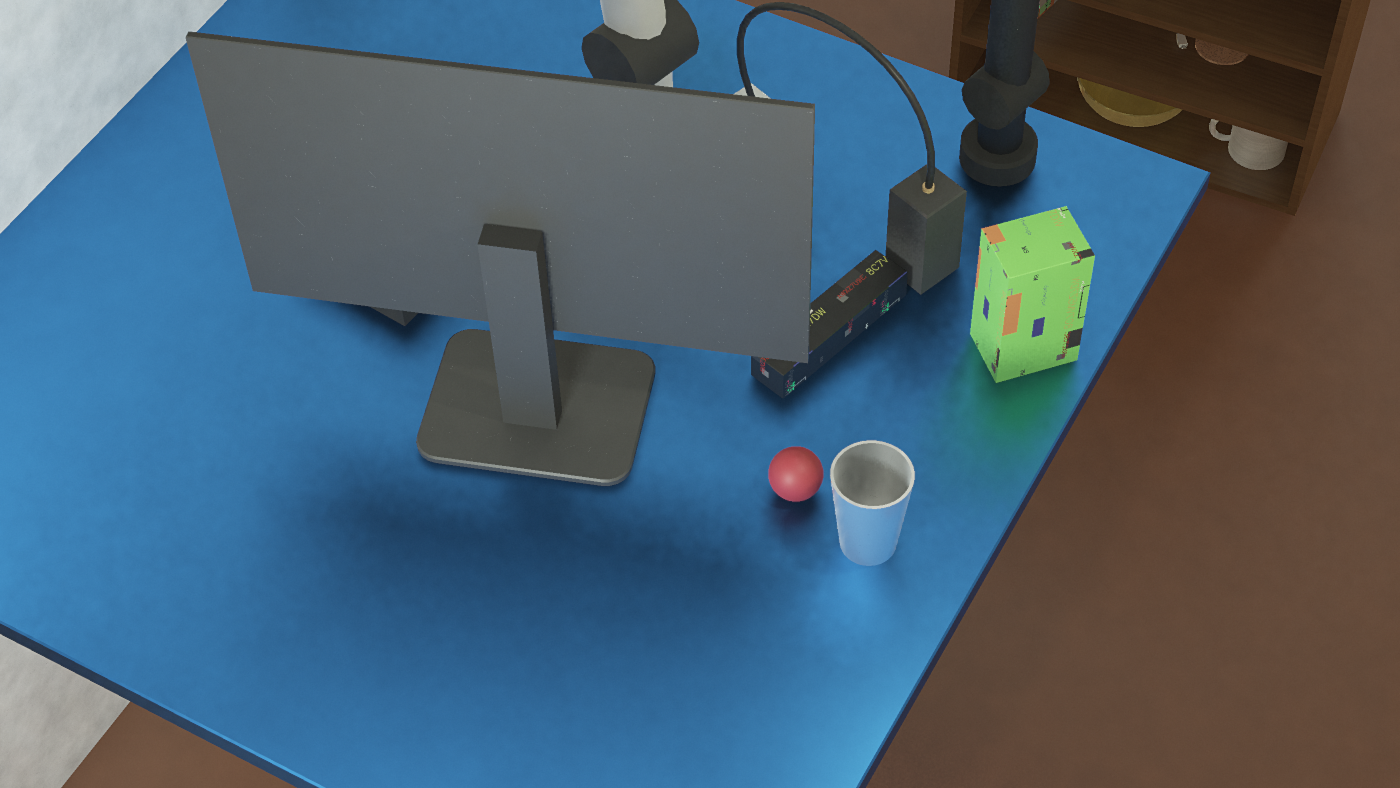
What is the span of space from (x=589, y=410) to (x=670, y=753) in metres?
0.396

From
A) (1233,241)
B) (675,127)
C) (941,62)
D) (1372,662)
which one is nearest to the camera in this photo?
(675,127)

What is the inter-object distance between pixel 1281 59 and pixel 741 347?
1.551m

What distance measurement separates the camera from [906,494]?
7.100 feet

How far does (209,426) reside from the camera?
7.781ft

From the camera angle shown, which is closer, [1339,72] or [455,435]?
[455,435]

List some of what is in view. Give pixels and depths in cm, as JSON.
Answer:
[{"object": "box", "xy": [1031, 293], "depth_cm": 228.4}]

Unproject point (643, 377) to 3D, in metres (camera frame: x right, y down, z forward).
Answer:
(-0.058, -0.017, 2.385)

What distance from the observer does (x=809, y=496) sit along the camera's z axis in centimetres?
227.7

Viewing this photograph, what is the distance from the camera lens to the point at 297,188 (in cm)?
216.7

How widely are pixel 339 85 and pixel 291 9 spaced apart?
742mm

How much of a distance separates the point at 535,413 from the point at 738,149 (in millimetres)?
436

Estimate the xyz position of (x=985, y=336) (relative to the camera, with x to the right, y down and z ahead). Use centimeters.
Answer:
(28.9, -5.8, 237.5)

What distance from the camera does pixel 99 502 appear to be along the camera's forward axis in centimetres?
231.6

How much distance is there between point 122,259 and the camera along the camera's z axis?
251.2cm

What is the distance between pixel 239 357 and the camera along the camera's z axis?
7.959 ft

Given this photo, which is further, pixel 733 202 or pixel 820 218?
pixel 820 218

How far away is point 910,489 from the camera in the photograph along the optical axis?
2.167 m
